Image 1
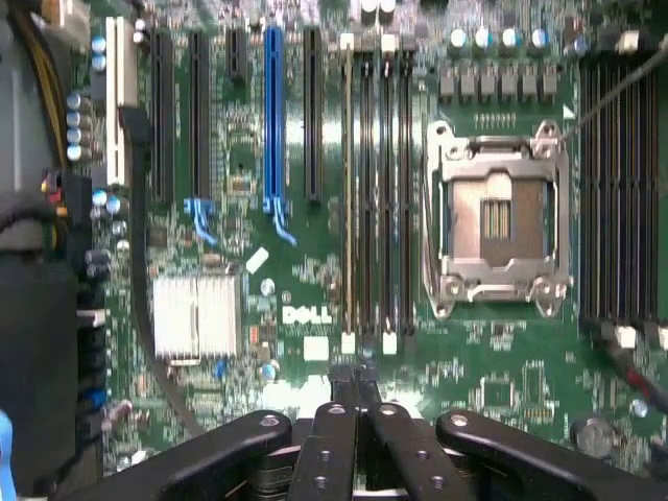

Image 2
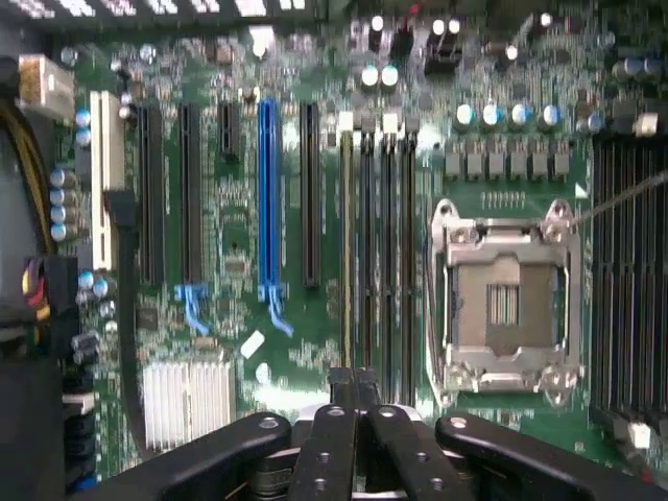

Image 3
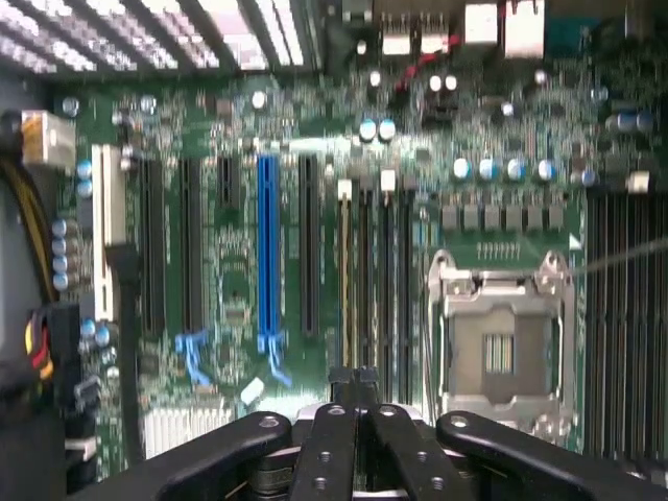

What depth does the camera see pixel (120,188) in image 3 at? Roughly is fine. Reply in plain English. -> Pixel (120,188) in image 3 sits about 0.21 metres away.
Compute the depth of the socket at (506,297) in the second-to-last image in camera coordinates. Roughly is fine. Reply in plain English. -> Approximately 0.20 metres.
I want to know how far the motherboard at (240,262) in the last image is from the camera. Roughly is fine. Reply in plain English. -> Roughly 0.21 metres from the viewpoint.
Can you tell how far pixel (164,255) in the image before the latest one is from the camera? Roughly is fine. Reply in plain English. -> Around 0.21 metres.
